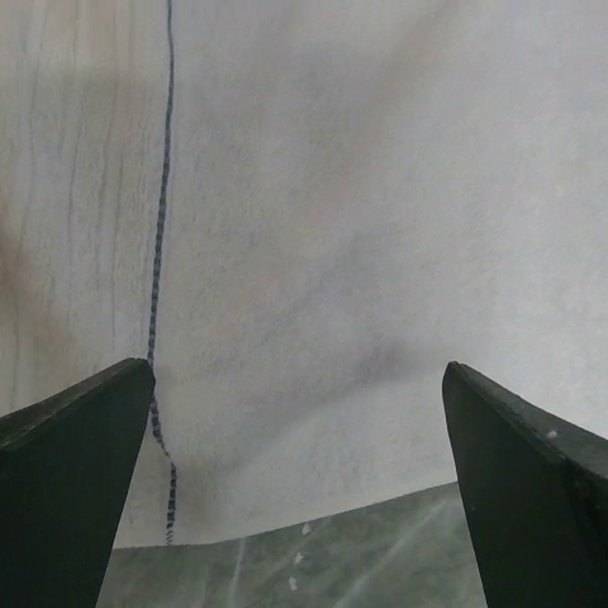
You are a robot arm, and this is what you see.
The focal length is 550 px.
<question>From the fingertips, how far forward (along the gripper axis) is the towel at [302, 196] in millimetres? Format: JSON</question>
<answer>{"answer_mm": 71}</answer>
